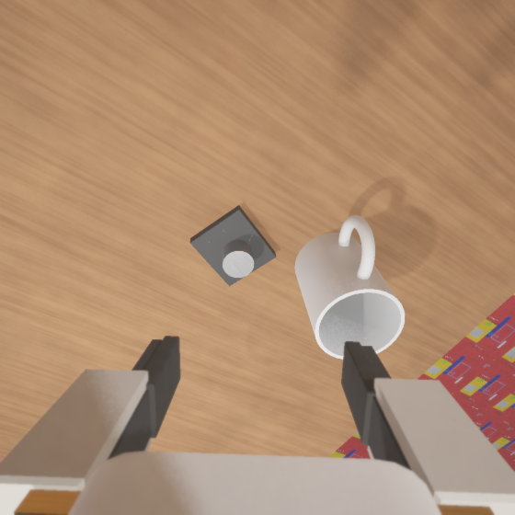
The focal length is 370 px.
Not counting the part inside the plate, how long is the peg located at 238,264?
21 millimeters
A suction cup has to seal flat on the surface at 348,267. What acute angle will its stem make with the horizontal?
0°
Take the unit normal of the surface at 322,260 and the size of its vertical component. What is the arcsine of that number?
0°
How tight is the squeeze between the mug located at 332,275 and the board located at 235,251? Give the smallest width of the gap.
23 millimeters
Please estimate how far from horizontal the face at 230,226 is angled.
0°
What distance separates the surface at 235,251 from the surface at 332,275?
85 millimeters
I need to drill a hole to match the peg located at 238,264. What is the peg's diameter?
28 millimeters
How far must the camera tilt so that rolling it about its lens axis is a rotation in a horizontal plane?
30°
